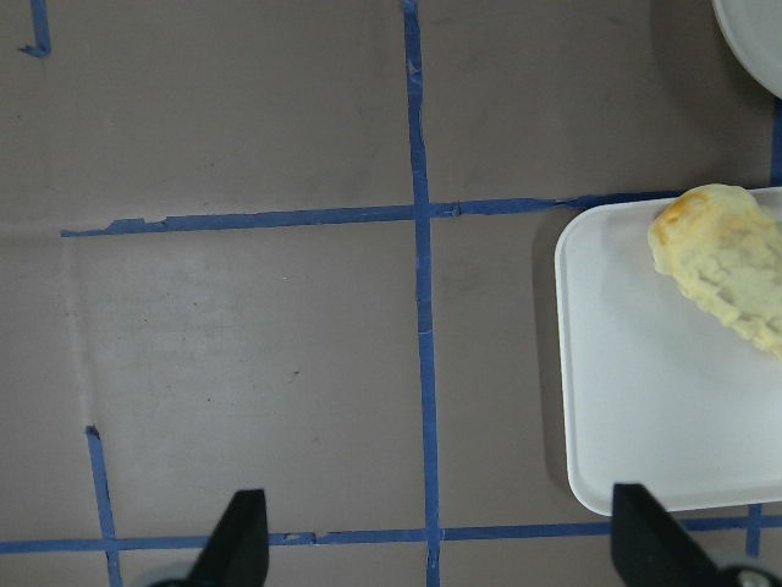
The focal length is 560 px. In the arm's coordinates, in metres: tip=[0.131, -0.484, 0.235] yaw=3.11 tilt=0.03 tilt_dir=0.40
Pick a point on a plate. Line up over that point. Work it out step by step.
Plate: at (672, 404)
Spot straight below the gripper: (422, 339)
Gap right in the picture: about 0.177 m
Gap up in the picture: about -0.048 m
Picture right, in the arm's axes = (cos(yaw), sin(yaw)) = (cos(3.11), sin(3.11)) = (-1.000, 0.032)
Picture up, in the arm's axes = (-sin(yaw), cos(yaw)) = (-0.032, -1.000)
Move = gap right * picture right + gap up * picture up = 0.177 * (-1.000, 0.032) + (-0.048) * (-0.032, -1.000) = (-0.175, 0.054) m
Goal = tip + move = (0.131, -0.484) + (-0.175, 0.054) = (-0.044, -0.430) m
Distance to move = sqrt((-0.175)^2 + 0.054^2) = 0.183 m
Lined up before the move (within 0.02 m)? 0.183 >= 0.02, so no
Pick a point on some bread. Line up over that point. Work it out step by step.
Bread: at (715, 241)
Spot straight below the gripper: (422, 339)
Gap right in the picture: about 0.175 m
Gap up in the picture: about 0.068 m
Picture right, in the arm's axes = (cos(yaw), sin(yaw)) = (cos(3.11), sin(3.11)) = (-1.000, 0.032)
Picture up, in the arm's axes = (-sin(yaw), cos(yaw)) = (-0.032, -1.000)
Move = gap right * picture right + gap up * picture up = 0.175 * (-1.000, 0.032) + 0.068 * (-0.032, -1.000) = (-0.177, -0.062) m
Goal = tip + move = (0.131, -0.484) + (-0.177, -0.062) = (-0.046, -0.546) m
Distance to move = sqrt((-0.177)^2 + (-0.062)^2) = 0.188 m
Lined up before the move (within 0.02 m)? 0.188 >= 0.02, so no
